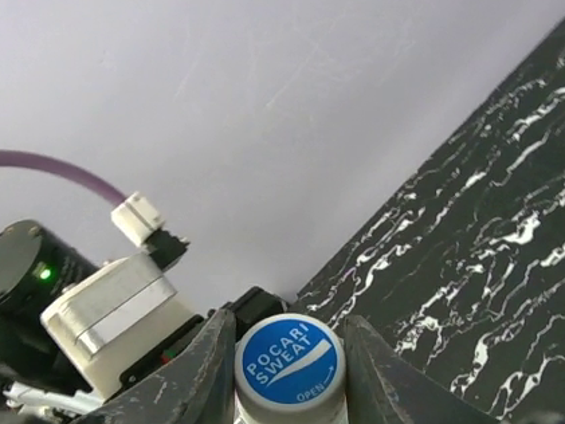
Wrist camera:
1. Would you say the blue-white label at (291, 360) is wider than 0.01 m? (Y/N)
Y
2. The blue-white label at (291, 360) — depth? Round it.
0.13 m
